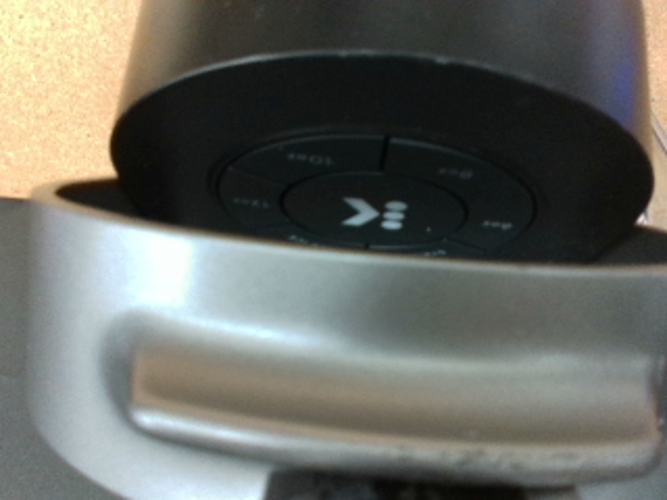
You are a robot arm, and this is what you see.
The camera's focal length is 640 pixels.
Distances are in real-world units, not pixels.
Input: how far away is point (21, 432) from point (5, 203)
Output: Around 253 mm
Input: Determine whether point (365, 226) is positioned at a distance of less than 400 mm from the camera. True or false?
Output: True
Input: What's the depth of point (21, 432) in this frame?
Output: Around 417 mm
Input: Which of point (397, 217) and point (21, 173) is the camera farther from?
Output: Point (21, 173)
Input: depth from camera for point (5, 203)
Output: Around 585 mm
